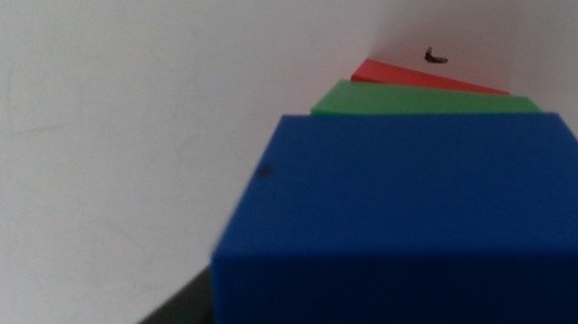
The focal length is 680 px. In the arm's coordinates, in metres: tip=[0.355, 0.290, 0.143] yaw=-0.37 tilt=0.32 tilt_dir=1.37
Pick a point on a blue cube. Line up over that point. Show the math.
Blue cube: pixel (429, 228)
Going straight down, the gripper lands at: (421, 195)
Gap right in the picture ≈ 0.002 m
Gap up in the picture ≈ 0.019 m (as if seen from straight overhead; perspective puts the point's pixel below the landing spot)
Picture right, in the arm's axes = (cos(yaw), sin(yaw)) = (cos(-0.37), sin(-0.37)) = (0.932, -0.362)
Picture up, in the arm's axes = (-sin(yaw), cos(yaw)) = (0.362, 0.932)
Move = gap right × picture right + gap up × picture up = 0.002 × (0.932, -0.362) + 0.019 × (0.362, 0.932) = (0.009, 0.017) m
Goal = tip + move = (0.355, 0.290) + (0.009, 0.017) = (0.364, 0.307) m
Length of the move = √(0.009² + 0.017²) = 0.019 m
Already lined up (within 0.02 m)? 0.019 < 0.02, so yes
